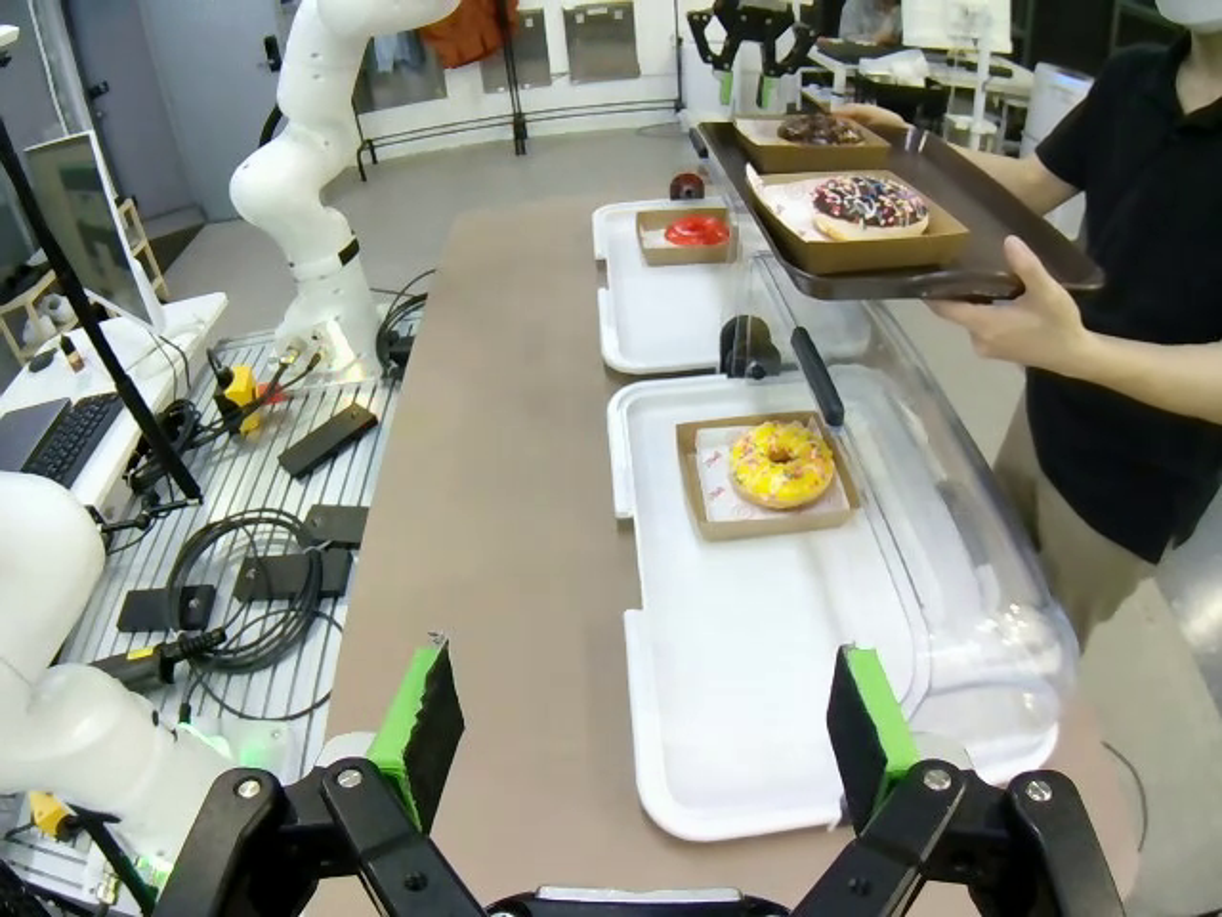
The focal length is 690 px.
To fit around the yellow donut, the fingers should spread 9.3 cm.
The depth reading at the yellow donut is 60.0 cm.
